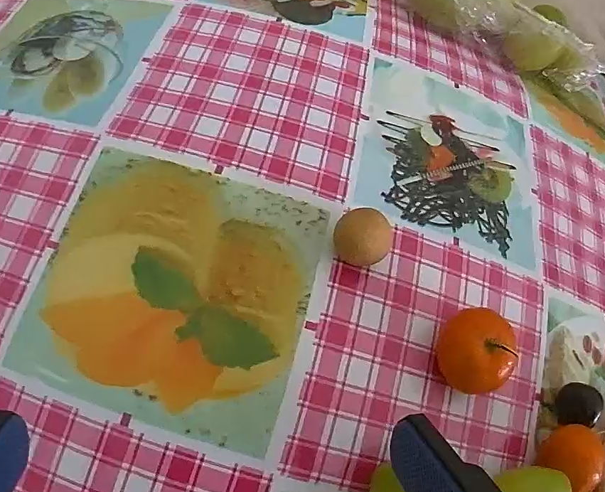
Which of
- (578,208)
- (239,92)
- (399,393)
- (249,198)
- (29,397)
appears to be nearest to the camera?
(29,397)

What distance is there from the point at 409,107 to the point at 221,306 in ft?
0.55

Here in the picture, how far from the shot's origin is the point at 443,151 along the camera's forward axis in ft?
0.81

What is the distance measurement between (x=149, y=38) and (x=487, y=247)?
0.753 feet

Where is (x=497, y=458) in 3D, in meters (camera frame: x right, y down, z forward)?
(0.098, 0.096, 0.177)

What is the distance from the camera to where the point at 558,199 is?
0.843ft

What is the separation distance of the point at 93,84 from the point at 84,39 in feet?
0.15

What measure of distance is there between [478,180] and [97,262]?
0.21 m

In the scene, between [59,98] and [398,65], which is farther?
[398,65]

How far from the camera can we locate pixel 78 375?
15.0 cm

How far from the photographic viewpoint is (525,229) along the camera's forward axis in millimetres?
237

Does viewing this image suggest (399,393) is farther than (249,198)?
No

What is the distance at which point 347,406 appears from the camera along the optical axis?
17.1 cm

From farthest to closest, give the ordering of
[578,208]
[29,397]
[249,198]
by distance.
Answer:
[578,208]
[249,198]
[29,397]

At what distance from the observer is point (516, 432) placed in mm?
184

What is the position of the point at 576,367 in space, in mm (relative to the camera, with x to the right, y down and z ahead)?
(161, 62, 208)

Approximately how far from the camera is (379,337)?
0.19 meters

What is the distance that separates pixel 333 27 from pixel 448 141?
10.9cm

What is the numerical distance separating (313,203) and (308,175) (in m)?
0.02

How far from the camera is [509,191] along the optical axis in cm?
24.6

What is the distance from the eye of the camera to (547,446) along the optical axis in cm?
16.8

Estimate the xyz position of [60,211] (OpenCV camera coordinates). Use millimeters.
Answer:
(-110, -18, 178)

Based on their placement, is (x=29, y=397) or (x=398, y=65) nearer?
(x=29, y=397)
